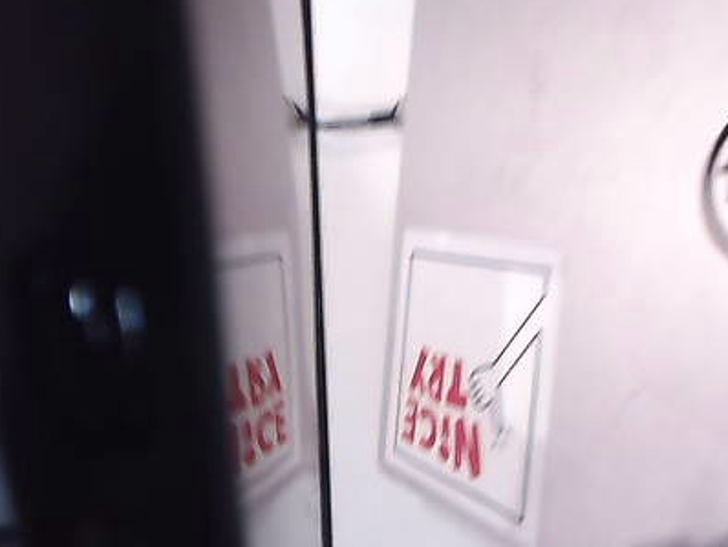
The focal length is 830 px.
[request] How far apart are the spot at pixel (661, 125) and the spot at pixel (578, 429) in real space, point to point?
[reply] Around 8.6 cm.
[request] Depth estimate for the spot at pixel (653, 419), please.
[reply] Approximately 21.1 cm.
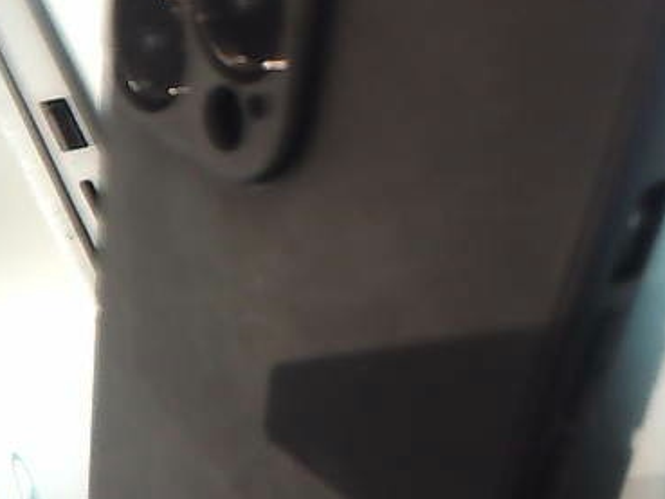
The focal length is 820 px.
[request] How far apart are the spot at pixel (307, 433) and the spot at pixel (265, 69) in real space, point to point?
[reply] Around 4.2 cm.
[request] Depth estimate for the spot at pixel (130, 328), please.
[reply] Approximately 12.8 cm.
